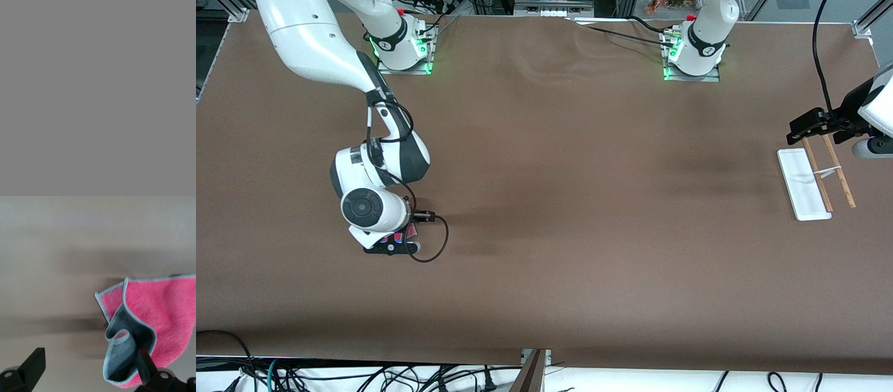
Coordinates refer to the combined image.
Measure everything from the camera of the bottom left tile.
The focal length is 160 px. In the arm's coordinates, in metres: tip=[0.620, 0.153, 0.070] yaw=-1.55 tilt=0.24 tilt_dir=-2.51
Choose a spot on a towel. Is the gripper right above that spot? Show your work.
Towel: at (163, 326)
Spot straight below the gripper: (88, 320)
Offset right in the image: about 0.105 m
Offset up in the image: about -0.007 m
Image right, in the arm's axes = (cos(yaw), sin(yaw)) = (cos(-1.55), sin(-1.55)) = (0.021, -1.000)
Image up, in the arm's axes = (-sin(yaw), cos(yaw)) = (1.000, 0.021)
Move = offset right * image right + offset up * image up = 0.105 * (0.021, -1.000) + (-0.007) * (1.000, 0.021) = (-0.005, -0.105) m
New position = tip + move = (0.620, 0.153) + (-0.005, -0.105) = (0.615, 0.048) m
Distance to move = sqrt((-0.005)^2 + (-0.105)^2) = 0.105 m
Lined up (within 0.02 m)? 0.105 >= 0.02, so no
